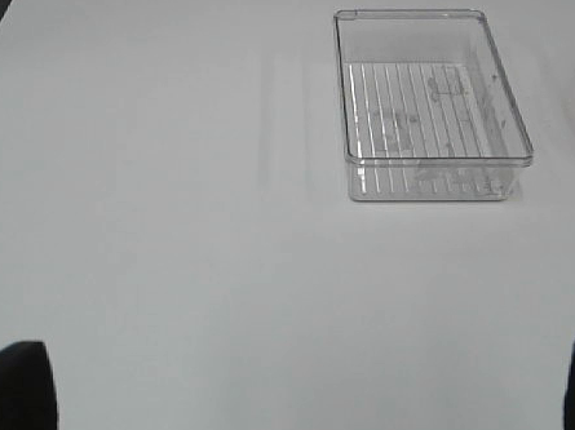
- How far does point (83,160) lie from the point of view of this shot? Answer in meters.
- 0.509 m.
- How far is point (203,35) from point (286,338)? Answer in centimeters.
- 34.4 cm.
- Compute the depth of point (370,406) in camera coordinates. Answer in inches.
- 14.7 in.
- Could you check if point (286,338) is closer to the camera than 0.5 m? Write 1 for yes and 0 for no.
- 1
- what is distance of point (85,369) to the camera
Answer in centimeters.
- 39.0 cm.
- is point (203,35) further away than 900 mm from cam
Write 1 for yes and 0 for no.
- 0
